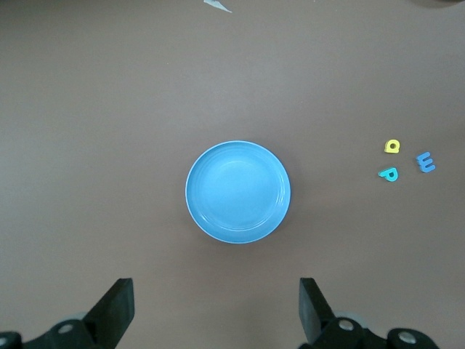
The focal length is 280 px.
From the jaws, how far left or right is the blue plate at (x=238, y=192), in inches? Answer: Roughly 0.7 in right.
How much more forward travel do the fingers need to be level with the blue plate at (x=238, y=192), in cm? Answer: 38.6 cm in the pointing direction.
